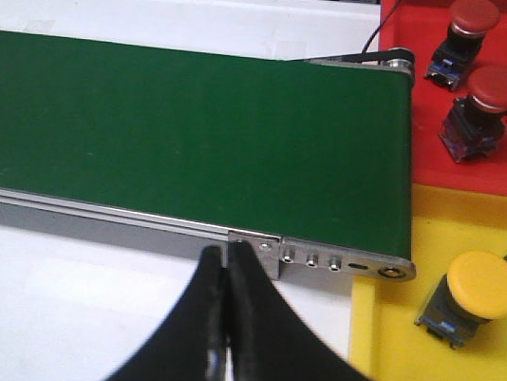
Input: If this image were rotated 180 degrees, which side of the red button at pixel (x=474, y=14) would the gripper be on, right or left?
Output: Right
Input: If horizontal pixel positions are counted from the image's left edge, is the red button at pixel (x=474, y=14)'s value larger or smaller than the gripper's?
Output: Larger
